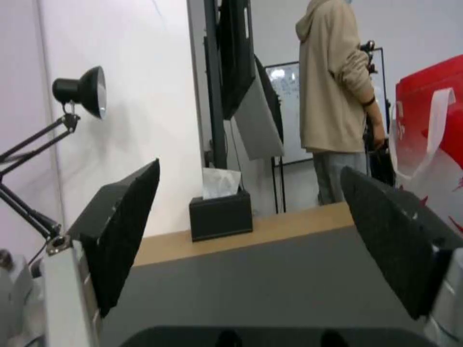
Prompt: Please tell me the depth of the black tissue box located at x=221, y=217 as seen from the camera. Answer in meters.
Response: 0.750 m.

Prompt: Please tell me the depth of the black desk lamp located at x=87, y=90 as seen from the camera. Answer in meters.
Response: 0.689 m.

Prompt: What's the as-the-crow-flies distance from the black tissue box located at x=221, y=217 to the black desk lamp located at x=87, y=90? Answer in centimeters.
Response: 49.6 cm.

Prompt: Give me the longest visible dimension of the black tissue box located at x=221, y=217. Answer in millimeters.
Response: 195 mm.

